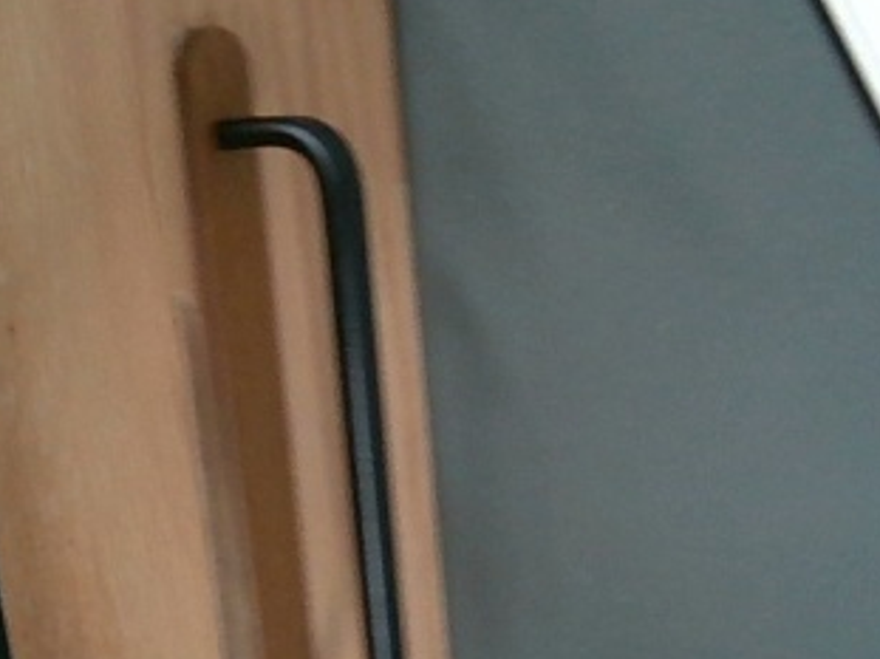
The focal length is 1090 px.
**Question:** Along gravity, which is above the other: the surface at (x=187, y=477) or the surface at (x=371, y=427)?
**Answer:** surface at (x=187, y=477)

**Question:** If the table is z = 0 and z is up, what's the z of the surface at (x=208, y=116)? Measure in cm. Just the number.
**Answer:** 14.2

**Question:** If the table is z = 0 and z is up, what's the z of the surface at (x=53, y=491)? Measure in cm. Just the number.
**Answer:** 21.8

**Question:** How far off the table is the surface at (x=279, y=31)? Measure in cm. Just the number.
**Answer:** 9.6

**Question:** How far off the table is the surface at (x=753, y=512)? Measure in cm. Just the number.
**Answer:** 0.0

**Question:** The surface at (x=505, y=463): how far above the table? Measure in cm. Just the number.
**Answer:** 0.0

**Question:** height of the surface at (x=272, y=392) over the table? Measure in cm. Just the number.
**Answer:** 12.9

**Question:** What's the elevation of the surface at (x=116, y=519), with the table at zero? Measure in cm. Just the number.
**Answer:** 20.1

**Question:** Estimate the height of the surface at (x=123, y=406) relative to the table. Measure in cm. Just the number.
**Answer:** 19.3

